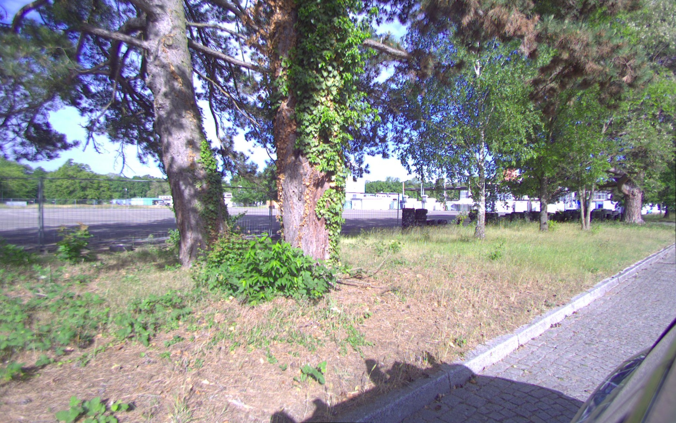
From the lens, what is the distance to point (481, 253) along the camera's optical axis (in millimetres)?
6868

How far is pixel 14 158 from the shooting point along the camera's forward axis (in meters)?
9.92

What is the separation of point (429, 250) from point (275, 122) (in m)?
5.12

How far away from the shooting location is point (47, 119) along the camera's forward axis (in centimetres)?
978

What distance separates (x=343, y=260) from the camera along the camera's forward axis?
21.9 feet

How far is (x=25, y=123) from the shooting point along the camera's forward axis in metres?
9.14

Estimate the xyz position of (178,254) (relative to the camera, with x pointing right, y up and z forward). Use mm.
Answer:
(-2595, -762, 5857)

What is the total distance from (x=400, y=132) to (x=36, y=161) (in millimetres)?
11066

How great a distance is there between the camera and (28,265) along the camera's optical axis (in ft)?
19.5

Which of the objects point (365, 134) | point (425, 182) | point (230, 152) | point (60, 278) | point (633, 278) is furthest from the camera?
point (425, 182)

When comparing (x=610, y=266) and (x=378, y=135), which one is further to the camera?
(x=378, y=135)

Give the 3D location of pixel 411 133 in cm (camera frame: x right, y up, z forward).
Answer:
(299, 273, 1342)

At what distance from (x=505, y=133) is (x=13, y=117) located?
1540 cm

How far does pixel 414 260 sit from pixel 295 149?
3540mm

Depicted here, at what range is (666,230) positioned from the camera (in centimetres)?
1905

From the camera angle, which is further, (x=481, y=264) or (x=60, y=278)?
(x=481, y=264)

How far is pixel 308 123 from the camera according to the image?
4599 mm

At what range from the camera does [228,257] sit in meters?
4.78

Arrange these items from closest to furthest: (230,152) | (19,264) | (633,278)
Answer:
(19,264) → (633,278) → (230,152)

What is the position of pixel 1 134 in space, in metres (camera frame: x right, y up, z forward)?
(-9.32, 1.96, 9.81)

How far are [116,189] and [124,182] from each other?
1.37 ft

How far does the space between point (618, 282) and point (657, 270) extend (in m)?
2.82

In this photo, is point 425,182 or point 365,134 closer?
point 365,134
